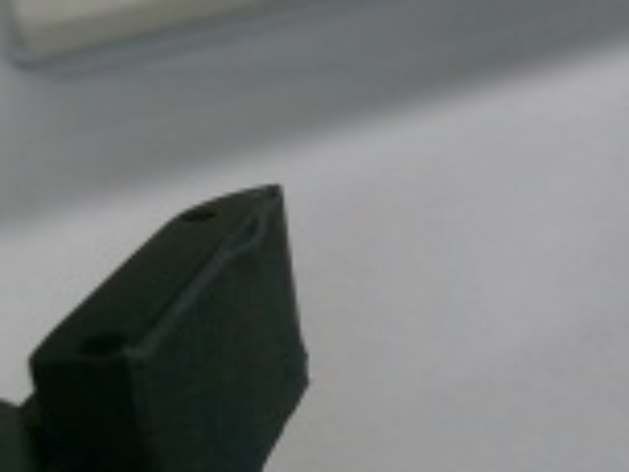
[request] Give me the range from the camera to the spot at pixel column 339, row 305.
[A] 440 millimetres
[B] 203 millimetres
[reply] B
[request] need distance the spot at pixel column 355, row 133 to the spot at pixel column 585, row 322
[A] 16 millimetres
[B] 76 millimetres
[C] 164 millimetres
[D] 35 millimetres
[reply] B
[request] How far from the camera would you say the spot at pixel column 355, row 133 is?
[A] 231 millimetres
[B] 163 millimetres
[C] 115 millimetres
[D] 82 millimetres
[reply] A
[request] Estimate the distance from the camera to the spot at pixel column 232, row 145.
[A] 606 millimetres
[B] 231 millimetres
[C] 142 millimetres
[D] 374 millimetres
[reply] B
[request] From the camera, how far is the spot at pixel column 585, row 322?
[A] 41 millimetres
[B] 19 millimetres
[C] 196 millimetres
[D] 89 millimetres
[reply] C
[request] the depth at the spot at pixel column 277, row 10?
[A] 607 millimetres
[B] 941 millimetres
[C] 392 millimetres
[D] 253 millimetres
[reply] D
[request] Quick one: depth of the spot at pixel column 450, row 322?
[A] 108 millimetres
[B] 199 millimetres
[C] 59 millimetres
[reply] B
